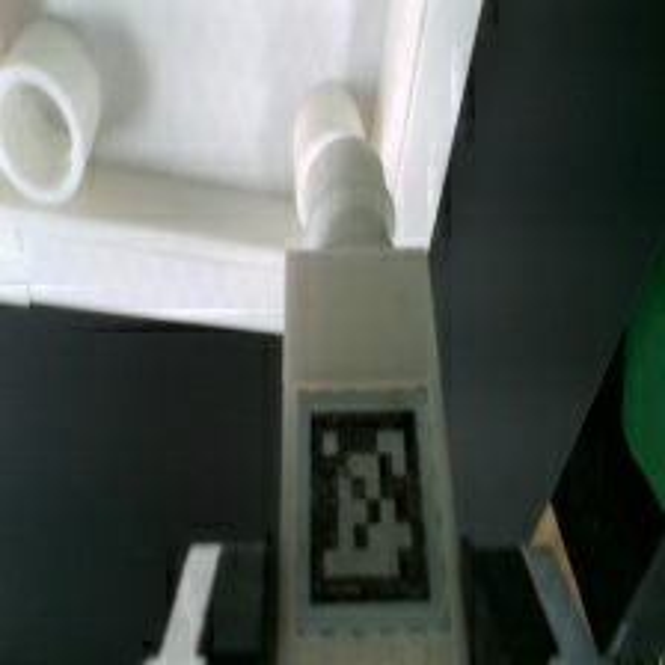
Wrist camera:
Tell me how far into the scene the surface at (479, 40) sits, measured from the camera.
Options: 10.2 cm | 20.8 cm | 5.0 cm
20.8 cm
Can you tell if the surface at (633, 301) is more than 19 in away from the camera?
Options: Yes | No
No
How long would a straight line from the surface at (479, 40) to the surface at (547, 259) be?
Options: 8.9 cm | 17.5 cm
8.9 cm
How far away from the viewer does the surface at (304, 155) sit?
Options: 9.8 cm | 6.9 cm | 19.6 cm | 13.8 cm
19.6 cm
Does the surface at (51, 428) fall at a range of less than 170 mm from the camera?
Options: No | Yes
No
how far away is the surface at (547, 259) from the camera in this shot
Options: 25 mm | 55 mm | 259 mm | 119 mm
259 mm
